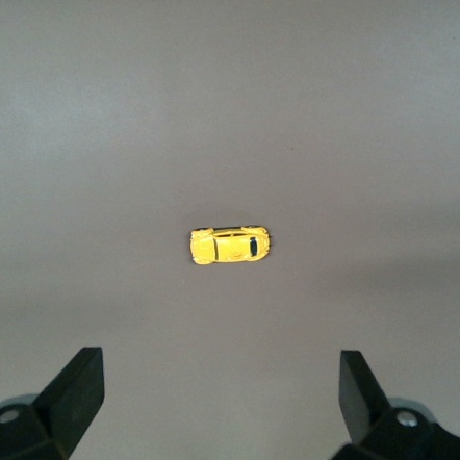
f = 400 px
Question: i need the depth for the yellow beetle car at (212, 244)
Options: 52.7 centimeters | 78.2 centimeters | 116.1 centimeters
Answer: 52.7 centimeters

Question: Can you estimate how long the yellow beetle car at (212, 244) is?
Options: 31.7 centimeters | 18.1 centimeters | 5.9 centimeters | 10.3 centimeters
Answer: 10.3 centimeters

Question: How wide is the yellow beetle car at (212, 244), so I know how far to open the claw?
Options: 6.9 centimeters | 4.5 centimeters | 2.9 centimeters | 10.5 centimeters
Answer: 4.5 centimeters

